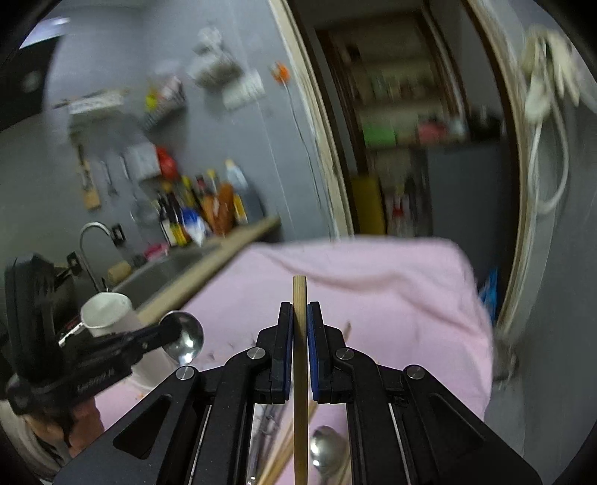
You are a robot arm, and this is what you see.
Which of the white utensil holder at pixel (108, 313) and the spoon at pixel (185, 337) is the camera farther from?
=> the white utensil holder
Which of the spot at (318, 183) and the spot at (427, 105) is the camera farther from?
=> the spot at (427, 105)
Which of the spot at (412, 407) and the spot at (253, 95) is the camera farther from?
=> the spot at (253, 95)
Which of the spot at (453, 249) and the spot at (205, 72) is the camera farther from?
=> the spot at (205, 72)
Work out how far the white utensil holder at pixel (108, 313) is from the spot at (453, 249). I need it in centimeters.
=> 60.9 centimeters
